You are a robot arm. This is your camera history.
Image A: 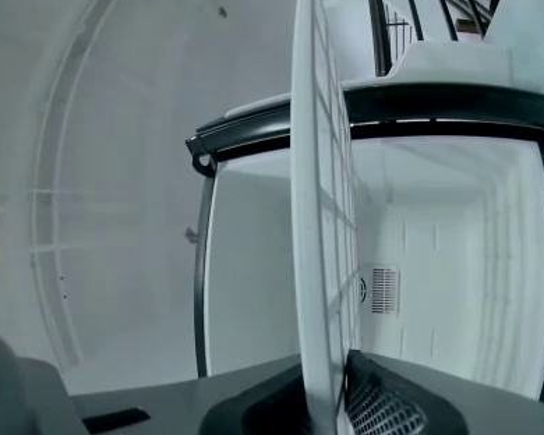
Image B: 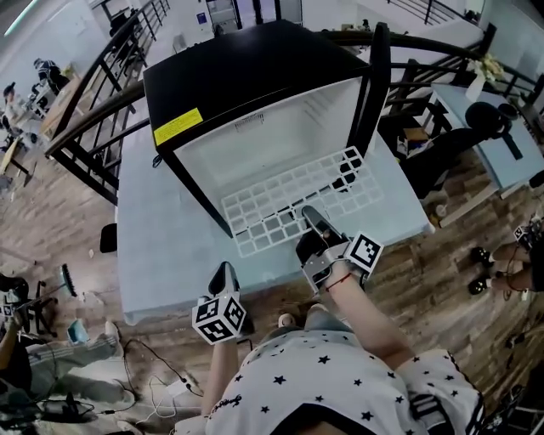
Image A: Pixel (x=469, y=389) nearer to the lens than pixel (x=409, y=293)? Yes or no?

Yes.

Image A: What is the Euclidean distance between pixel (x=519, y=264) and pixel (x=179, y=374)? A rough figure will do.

2.26 m.

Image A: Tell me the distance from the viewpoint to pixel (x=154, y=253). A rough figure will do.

2.33 m.

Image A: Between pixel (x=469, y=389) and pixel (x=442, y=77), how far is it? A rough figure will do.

0.25 m.

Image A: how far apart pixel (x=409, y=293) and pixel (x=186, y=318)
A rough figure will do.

2.47 m.

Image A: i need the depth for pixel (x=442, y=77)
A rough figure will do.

0.15 m.

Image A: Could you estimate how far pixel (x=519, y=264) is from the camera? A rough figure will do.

0.13 m.

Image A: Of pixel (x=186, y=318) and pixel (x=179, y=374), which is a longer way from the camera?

Pixel (x=186, y=318).

